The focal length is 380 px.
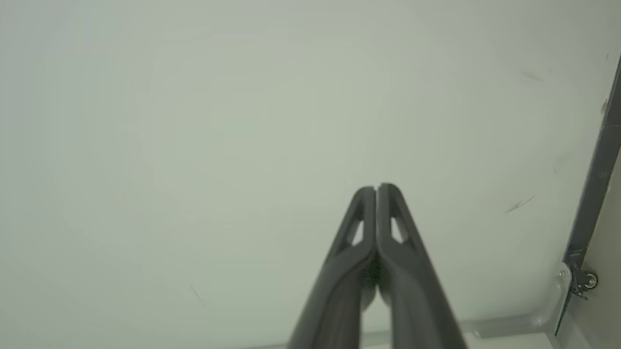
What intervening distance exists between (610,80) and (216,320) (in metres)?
0.868

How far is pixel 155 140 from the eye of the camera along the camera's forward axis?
0.601 metres

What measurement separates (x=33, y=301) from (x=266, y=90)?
66.9cm

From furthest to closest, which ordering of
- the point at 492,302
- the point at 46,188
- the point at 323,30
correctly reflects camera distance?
the point at 492,302 > the point at 46,188 > the point at 323,30

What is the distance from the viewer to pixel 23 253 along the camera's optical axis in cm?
73.0

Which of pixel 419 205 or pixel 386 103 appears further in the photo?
pixel 419 205

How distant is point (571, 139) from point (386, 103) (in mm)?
328

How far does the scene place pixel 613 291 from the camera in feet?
2.113

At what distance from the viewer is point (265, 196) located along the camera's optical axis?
2.162 ft

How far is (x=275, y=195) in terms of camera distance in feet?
2.155

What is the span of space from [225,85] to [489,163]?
1.445ft

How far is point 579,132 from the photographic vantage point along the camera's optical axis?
1.891ft

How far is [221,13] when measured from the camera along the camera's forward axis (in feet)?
1.626

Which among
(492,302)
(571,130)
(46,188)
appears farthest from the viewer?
(492,302)

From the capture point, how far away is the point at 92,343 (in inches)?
34.83

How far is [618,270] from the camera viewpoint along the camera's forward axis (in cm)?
62.4

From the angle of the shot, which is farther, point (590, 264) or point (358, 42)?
point (590, 264)

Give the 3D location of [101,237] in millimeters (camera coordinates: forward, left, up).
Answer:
(709, 368, -112)

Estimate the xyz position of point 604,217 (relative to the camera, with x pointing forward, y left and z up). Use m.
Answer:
(0.650, -0.557, -0.082)

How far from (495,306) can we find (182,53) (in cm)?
81.5

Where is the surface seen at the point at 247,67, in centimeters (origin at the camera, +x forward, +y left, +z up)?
(53.5, 8.5, 14.7)

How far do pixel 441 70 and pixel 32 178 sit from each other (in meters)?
0.653

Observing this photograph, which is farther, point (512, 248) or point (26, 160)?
point (512, 248)
